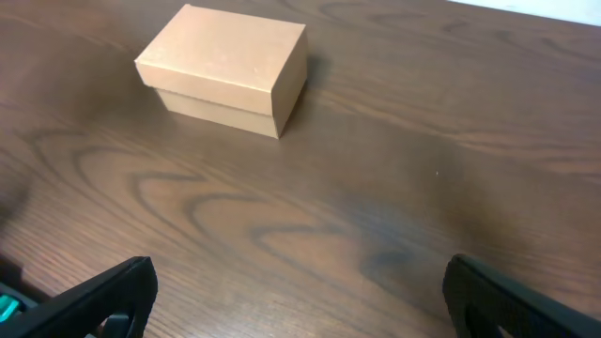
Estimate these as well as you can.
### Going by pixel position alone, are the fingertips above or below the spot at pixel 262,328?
Above

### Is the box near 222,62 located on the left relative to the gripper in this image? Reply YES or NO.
YES

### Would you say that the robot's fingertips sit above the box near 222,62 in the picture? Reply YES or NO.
NO

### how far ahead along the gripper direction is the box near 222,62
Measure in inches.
Approx. 13 in

